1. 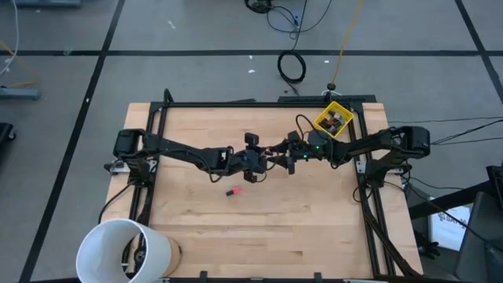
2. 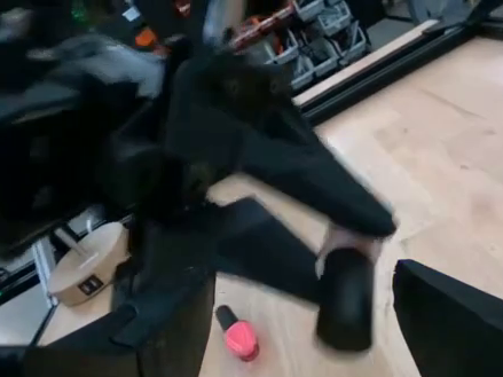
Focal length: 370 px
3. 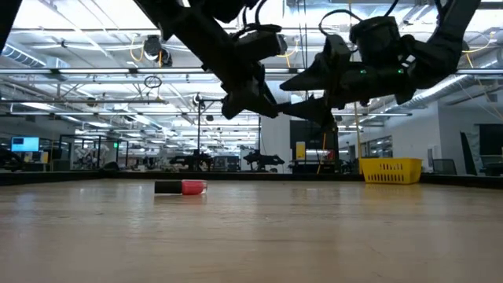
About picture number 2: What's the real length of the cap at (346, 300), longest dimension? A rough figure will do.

3 cm.

